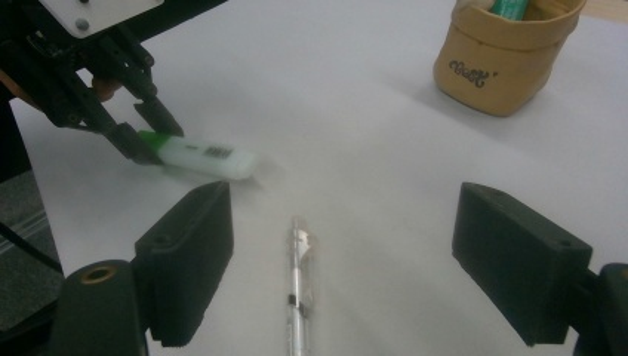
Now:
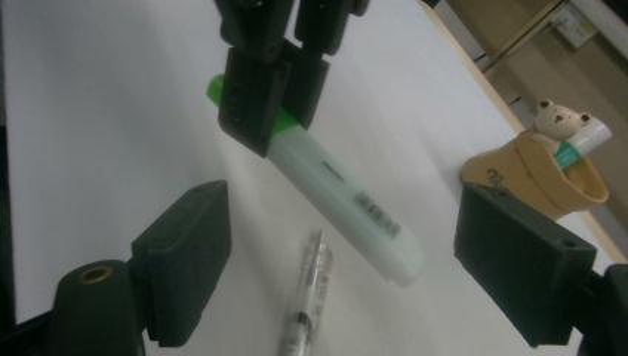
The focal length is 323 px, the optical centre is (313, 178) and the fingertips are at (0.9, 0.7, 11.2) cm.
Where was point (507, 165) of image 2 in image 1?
[459, 48]
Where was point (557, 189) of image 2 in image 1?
[513, 36]
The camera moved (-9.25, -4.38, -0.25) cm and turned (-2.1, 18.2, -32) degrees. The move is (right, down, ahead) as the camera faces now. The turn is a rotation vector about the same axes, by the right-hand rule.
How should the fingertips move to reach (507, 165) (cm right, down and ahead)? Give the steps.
Same point in image 1: (459, 48)
Lens distortion: small
With the camera's turn undone = (459, 48) rotated by (2.1, -18.2, 32) degrees = (397, 111)
Parallax in x = 397 - 507 = -110 px
Pixels from centre = 397 - 313 = 84 px
Depth = (focal length * move right - pixels from centre * move ahead) / parallax = (323 * (-9.25) - 84 * (-0.25)) / (-110) = (-2987.75 - (-21)) / (-110) = -2966.75 / (-110) = 27.0 cm
Right of the camera = (x - centre x) * depth / focal length = (507 - 313) * 27.0 / 323 = 16.2 cm
Down from the camera = (y - centre y) * depth / focal length = (165 - 178) * 27.0 / 323 = -1.1 cm
From the fingertips = (right, down, depth) - fingertips = (16.2, -1.1, 27.0) - (0.9, 0.7, 11.2) = (15.3, -1.8, 15.8) cm
Would the fingertips close on that exact spot? no
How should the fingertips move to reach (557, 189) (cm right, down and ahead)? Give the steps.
Same point in image 1: (513, 36)
Lens distortion: small
With the camera's turn undone = (513, 36) rotated by (2.1, -18.2, 32) degrees = (435, 130)
Parallax in x = 435 - 557 = -122 px
Pixels from centre = 435 - 313 = 122 px
Depth = (focal length * move right - pixels from centre * move ahead) / parallax = (323 * (-9.25) - 122 * (-0.25)) / (-122) = (-2987.75 - (-30.5)) / (-122) = -2957.25 / (-122) = 24.2 cm
Right of the camera ≈ 18.5 cm
Down from the camera ≈ 0.8 cm
From the fingertips = (right, down, depth) - fingertips = (18.5, 0.8, 24.2) - (0.9, 0.7, 11.2) = (17.6, 0.1, 13.0) cm
Would the fingertips close on that exact spot? no
